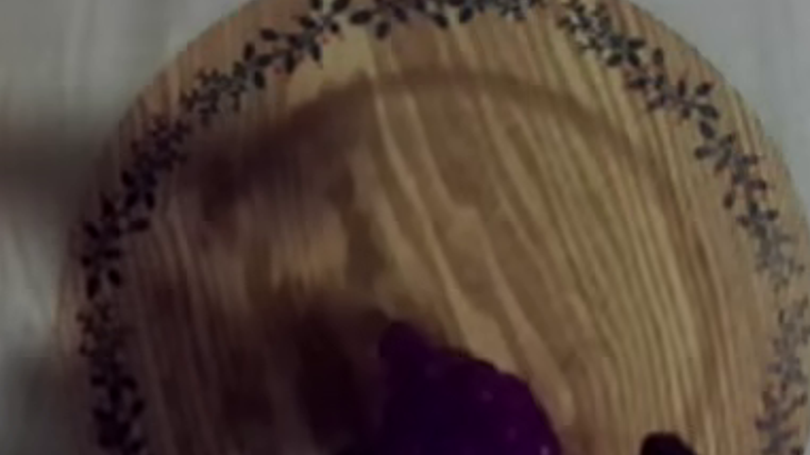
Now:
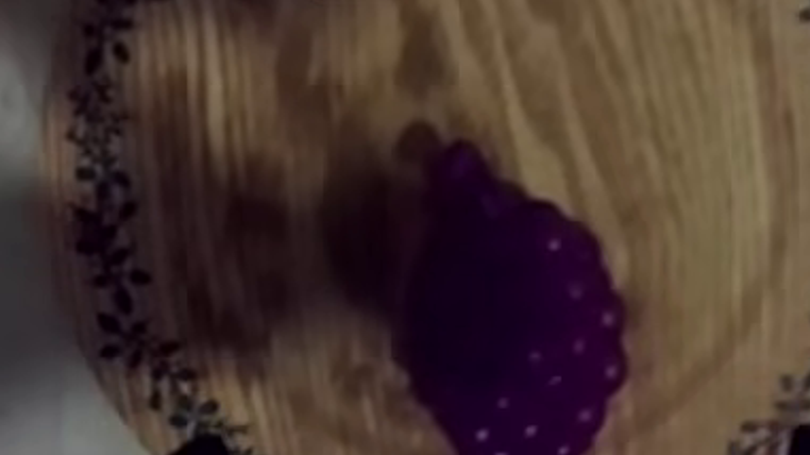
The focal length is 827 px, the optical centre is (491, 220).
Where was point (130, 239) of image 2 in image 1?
[143, 431]
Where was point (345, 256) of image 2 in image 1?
[324, 428]
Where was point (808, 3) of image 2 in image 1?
[701, 141]
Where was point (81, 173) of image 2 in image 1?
[95, 380]
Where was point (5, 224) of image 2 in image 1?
[36, 427]
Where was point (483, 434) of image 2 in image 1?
out of view
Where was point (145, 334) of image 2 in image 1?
out of view
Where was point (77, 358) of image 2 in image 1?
out of view
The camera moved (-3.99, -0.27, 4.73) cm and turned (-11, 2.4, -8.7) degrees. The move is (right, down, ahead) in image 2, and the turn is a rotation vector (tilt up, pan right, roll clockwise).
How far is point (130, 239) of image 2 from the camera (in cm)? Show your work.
In image 1: (143, 431)
Lens distortion: too large to triangulate
Depth ≈ 28.1 cm
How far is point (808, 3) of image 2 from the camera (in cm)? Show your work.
In image 1: (701, 141)
Lens distortion: too large to triangulate
Depth ≈ 31.8 cm
